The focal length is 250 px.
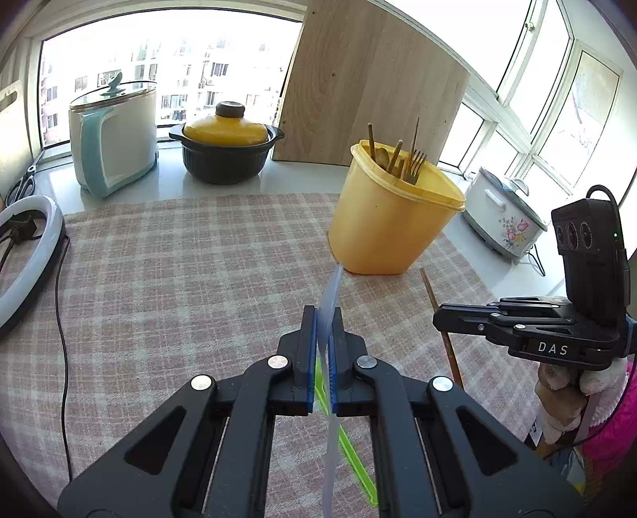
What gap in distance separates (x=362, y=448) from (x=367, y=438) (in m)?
0.011

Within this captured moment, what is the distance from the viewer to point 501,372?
10.12 inches

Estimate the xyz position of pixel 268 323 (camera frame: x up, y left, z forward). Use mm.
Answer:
(-71, 51, 232)

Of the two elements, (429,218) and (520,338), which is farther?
(429,218)

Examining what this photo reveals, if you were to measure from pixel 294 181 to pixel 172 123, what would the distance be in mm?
335

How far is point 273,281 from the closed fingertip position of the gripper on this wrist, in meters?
0.149

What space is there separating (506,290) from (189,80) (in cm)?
84.0

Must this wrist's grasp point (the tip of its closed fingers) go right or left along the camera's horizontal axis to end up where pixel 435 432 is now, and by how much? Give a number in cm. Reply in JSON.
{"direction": "right", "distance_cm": 3.5}

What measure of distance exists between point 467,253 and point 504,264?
6.88 inches

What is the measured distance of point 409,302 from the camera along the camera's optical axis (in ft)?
1.017

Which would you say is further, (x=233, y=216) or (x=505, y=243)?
(x=505, y=243)

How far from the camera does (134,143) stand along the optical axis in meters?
0.266

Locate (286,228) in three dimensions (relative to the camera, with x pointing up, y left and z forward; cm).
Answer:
(3.3, 4.6, 33.9)

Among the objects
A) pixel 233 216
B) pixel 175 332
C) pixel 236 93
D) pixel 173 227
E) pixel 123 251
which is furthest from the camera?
pixel 236 93

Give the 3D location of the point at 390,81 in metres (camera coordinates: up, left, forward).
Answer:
(0.399, -0.166, 0.458)

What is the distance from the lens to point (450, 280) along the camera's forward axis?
37.5cm

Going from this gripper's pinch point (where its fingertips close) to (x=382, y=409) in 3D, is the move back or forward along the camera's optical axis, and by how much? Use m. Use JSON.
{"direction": "back", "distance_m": 0.073}

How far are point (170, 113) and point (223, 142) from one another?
269 mm

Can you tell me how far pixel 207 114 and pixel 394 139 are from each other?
466 millimetres

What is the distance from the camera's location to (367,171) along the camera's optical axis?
0.752 ft

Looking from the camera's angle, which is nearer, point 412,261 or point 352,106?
point 412,261

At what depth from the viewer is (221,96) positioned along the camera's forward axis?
0.448m

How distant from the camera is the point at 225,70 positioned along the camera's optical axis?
0.404 m

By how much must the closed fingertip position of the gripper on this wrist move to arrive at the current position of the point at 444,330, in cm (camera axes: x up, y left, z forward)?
(-2.5, -9.5, 3.2)

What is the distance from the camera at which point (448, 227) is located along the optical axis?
0.520 meters

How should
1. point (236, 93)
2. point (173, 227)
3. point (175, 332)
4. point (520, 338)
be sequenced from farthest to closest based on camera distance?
point (236, 93), point (173, 227), point (175, 332), point (520, 338)

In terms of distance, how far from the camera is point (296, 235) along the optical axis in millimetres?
335
